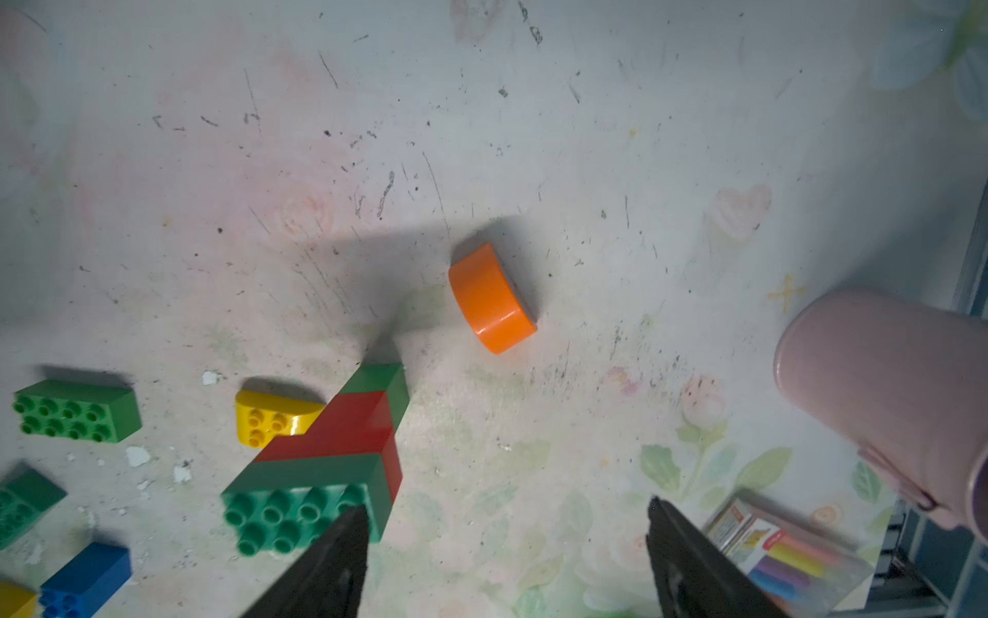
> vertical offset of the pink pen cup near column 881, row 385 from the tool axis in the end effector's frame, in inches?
down: 1.2 inches
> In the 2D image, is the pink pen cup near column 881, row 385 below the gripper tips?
no
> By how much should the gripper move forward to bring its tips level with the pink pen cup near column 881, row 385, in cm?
10.1 centimeters
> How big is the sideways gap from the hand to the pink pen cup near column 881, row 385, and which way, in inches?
right: 8.5 inches
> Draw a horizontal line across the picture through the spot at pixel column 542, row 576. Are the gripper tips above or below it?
above
